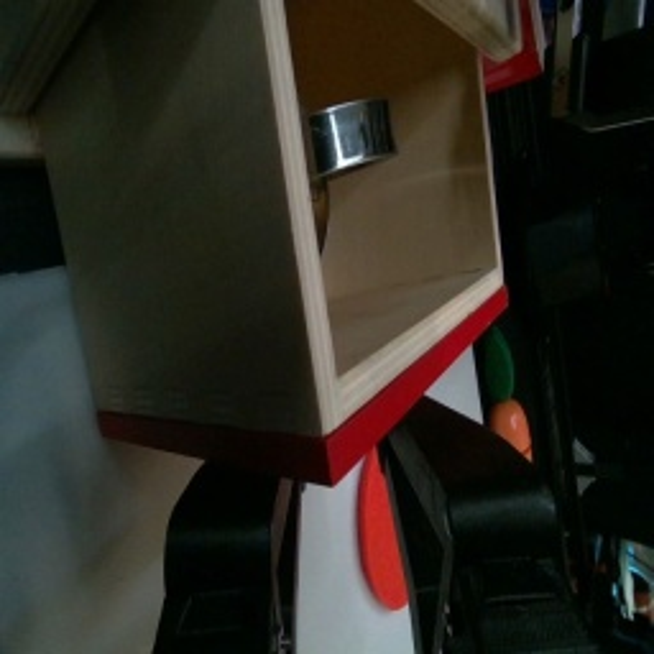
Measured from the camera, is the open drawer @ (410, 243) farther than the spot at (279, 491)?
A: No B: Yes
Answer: B
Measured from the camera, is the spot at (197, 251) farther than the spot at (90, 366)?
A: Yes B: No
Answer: B
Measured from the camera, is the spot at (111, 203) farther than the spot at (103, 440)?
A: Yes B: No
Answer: B
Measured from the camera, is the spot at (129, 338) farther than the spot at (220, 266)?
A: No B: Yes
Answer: B
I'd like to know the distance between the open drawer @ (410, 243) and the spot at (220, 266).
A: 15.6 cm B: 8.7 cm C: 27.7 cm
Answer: B
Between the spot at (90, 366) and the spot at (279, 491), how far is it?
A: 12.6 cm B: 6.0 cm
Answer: B
